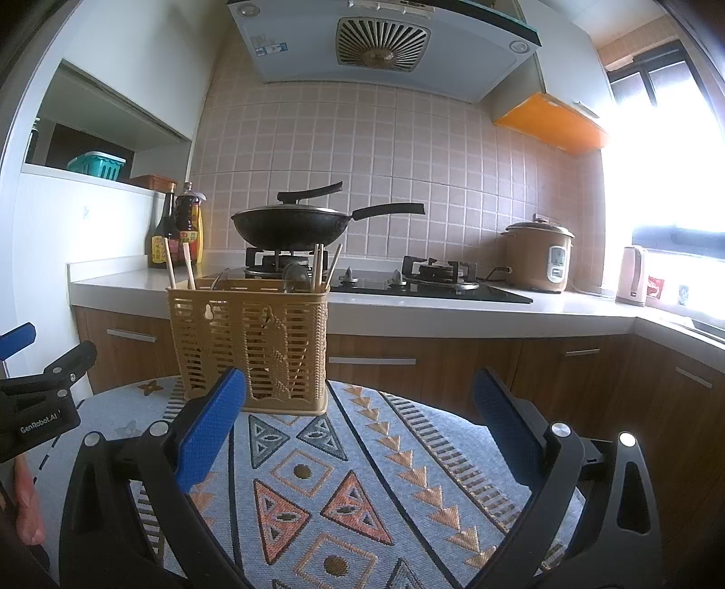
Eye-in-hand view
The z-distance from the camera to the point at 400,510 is 17 centimetres.
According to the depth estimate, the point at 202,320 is 26 centimetres from the camera.
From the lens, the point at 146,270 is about 64 centimetres away.
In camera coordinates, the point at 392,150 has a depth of 94 centimetres.
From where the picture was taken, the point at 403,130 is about 93 centimetres away.
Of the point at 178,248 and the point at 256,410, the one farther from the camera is the point at 178,248.
